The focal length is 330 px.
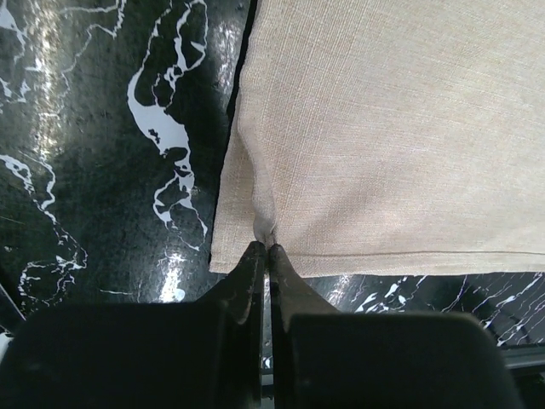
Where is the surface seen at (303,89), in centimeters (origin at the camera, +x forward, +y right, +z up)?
(14.4, 1.3, 5.2)

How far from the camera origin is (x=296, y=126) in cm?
15.3

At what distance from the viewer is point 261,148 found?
0.501 feet

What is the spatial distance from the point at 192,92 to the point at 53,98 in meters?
0.049

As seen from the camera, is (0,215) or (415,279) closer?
(0,215)

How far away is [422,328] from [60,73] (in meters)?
0.133

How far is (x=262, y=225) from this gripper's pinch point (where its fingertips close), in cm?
1.3

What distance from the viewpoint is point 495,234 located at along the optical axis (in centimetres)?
24.3

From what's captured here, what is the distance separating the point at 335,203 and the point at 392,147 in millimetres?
42

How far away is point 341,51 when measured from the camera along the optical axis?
0.140 metres

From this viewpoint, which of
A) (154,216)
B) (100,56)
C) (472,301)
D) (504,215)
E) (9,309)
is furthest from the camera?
(472,301)

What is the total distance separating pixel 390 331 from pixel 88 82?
0.418ft

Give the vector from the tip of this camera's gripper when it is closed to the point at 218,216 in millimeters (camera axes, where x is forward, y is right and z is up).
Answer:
(16, -25, 15)

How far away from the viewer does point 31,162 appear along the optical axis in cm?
12.6

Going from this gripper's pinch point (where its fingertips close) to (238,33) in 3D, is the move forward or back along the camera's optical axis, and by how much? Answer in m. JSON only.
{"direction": "back", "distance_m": 0.026}

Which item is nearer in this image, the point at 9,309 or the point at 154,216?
the point at 9,309

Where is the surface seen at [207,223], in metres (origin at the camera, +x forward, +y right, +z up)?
(0.166, -0.033, -0.008)

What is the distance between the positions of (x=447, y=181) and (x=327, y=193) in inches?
3.11

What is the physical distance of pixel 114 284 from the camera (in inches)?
6.69

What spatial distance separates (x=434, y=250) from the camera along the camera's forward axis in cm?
23.0

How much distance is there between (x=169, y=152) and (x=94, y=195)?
3.7cm

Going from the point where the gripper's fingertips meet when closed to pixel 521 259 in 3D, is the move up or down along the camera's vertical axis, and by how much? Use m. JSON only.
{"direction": "down", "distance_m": 0.024}

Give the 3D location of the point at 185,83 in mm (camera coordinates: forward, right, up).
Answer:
(127, -34, 48)

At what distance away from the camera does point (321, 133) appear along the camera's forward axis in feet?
0.517

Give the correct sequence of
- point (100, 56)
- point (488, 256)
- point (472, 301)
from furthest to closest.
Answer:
point (472, 301), point (488, 256), point (100, 56)

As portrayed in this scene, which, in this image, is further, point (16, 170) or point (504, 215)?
point (504, 215)

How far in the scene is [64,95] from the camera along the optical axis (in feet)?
0.385
